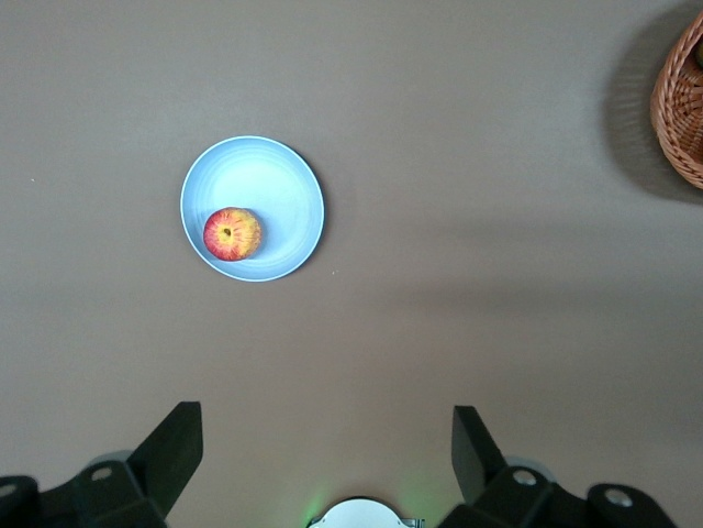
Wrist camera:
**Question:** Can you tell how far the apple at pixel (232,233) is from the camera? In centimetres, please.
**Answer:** 55.4

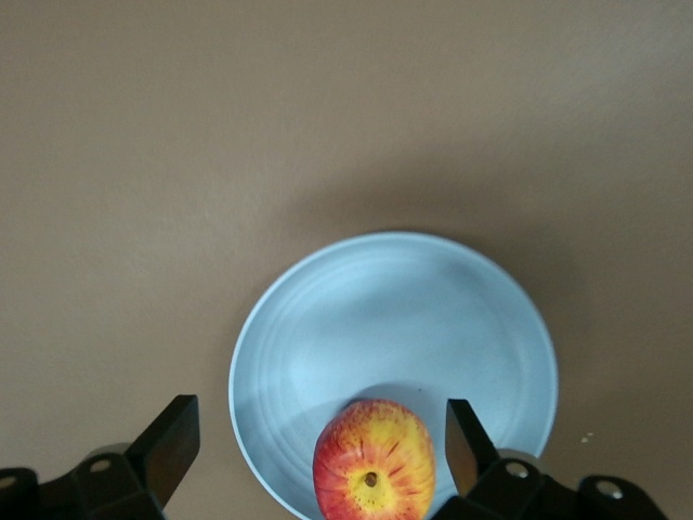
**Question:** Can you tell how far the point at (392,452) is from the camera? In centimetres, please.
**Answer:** 22.6

